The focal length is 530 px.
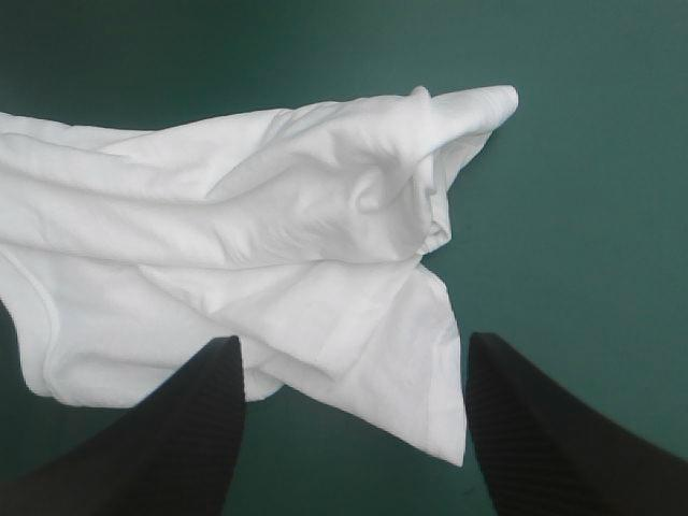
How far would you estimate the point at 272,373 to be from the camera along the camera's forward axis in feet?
1.03

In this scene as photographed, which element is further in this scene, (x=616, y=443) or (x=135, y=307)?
(x=135, y=307)

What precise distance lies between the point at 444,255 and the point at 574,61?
0.451ft

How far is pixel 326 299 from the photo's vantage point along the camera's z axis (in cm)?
29.9

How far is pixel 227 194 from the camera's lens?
0.31 metres

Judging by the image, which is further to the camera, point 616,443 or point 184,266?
point 184,266

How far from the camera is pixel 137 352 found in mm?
326

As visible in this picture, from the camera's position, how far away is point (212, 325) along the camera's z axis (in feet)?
1.06

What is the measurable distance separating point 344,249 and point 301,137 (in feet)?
0.23

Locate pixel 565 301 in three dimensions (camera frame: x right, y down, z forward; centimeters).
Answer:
(12.9, 4.0, 31.0)

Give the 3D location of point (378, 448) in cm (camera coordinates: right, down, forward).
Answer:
(2.1, 12.8, 31.6)

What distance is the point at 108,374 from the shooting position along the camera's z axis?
32.7 centimetres

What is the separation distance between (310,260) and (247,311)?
4.9 centimetres

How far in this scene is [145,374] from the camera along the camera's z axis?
0.33 meters

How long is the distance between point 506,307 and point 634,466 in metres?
0.25

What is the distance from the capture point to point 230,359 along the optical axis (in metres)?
0.11

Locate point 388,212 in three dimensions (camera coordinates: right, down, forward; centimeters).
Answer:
(2.6, -1.2, 30.4)

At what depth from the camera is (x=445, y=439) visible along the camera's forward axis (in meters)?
0.31

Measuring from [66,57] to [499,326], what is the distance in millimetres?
322

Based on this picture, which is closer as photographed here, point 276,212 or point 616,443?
point 616,443

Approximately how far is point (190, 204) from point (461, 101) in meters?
0.17
